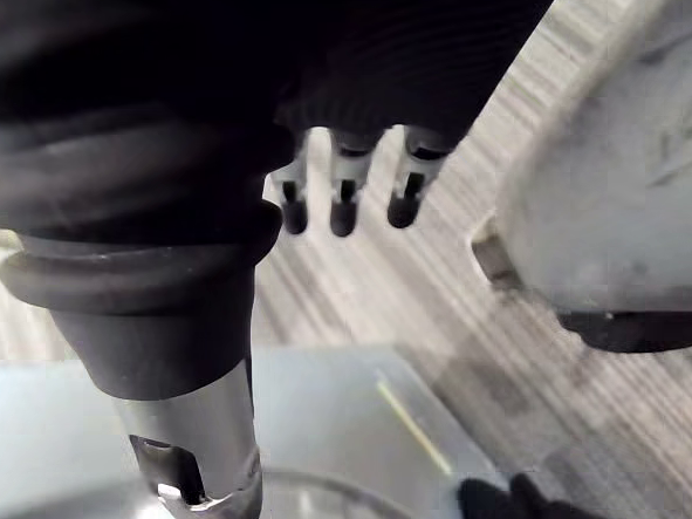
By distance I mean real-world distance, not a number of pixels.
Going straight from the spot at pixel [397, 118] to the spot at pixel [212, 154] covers 2.3 inches.
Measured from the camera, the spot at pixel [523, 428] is 16.0 inches away.
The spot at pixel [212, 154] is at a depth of 2.0 inches.
